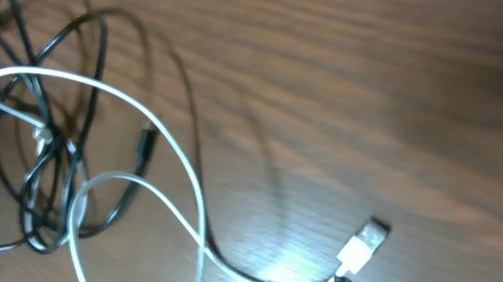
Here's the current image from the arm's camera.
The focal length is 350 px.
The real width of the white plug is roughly 15 millimetres.
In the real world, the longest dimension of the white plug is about 38 millimetres.
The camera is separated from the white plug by 190 millimetres.
